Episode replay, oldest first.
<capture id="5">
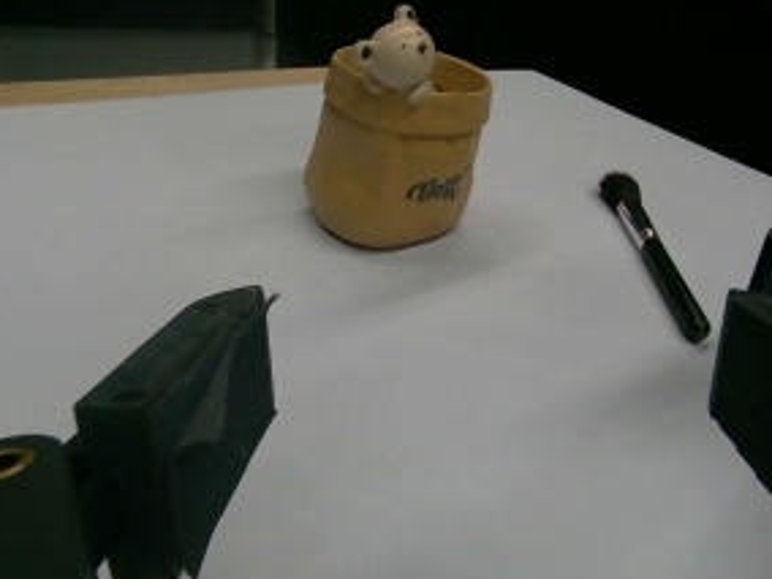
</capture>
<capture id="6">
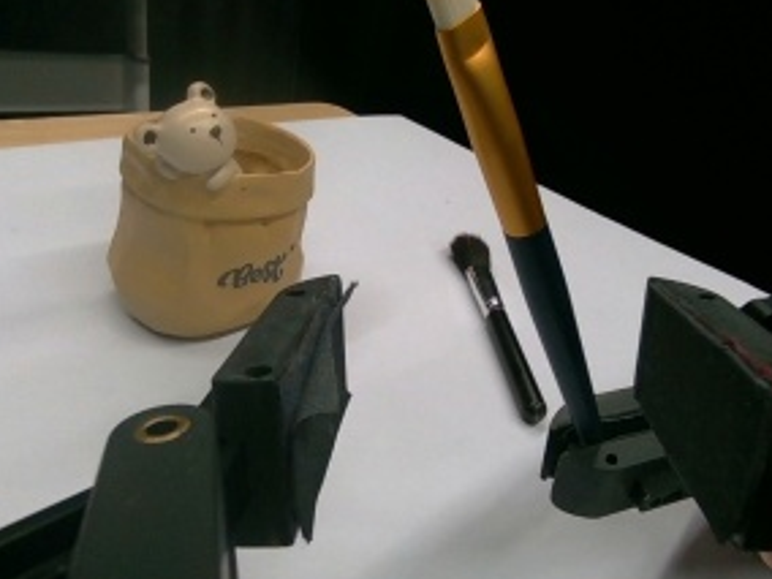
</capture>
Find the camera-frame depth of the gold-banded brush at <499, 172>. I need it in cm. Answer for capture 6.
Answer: Maybe 8.7 cm.
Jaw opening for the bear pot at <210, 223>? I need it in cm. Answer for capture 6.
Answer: Something like 7.3 cm.
